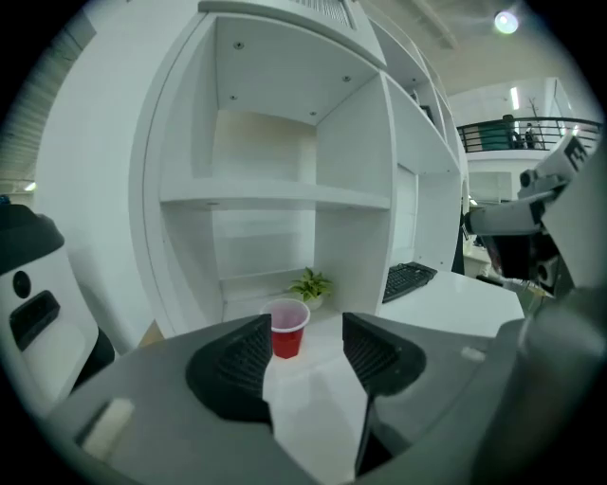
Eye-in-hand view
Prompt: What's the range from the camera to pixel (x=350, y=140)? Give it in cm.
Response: 22.9 cm

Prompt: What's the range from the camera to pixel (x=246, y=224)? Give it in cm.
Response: 38.7 cm

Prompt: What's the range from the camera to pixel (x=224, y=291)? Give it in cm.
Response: 31.6 cm

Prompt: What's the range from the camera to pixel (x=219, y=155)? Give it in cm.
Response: 31.7 cm

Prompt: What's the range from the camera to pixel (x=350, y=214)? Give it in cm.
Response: 25.6 cm

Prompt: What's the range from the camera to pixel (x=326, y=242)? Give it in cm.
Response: 33.8 cm

